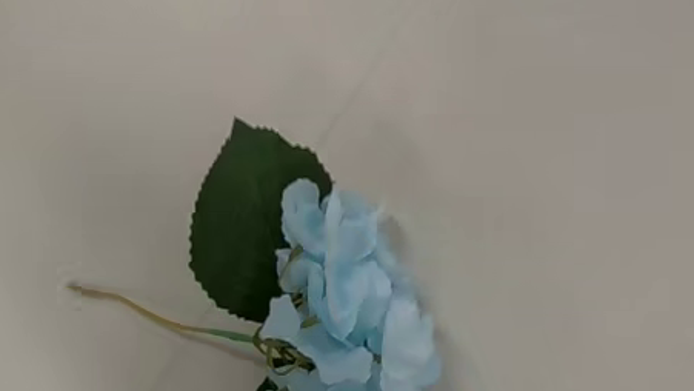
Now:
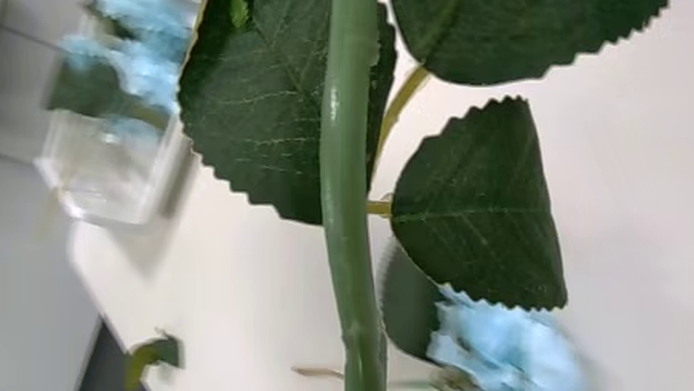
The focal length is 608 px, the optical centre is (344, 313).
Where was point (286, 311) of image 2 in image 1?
[65, 209]
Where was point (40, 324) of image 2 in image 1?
out of view
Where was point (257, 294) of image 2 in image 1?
[25, 178]
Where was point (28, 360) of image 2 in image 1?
out of view
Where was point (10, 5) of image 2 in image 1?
out of view
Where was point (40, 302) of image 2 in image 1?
out of view
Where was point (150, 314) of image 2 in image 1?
out of view
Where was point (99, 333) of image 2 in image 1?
out of view
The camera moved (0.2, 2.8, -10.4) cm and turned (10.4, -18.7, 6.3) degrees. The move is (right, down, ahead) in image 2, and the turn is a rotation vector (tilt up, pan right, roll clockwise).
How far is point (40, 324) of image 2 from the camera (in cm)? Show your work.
In image 1: out of view, so can't triangulate
Depth ≈ 281.8 cm
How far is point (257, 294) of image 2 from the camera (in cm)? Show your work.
In image 1: (25, 178)
Lens distortion: small
Corrected for the turn = (25, 178) rotated by (-10.4, 18.7, -6.3) degrees = (246, 320)
Disparity in y = 320 - 294 = 26 px
Pixels from centre = 320 - 313 = 7 px
Depth = (focal length × move down - pixels from centre × move ahead) / disparity = (608 × 2.8 - 7 × (-10.4)) / 26 = (1702.4 - (-72.8)) / 26 = 1775.2 / 26 = 68.3 cm
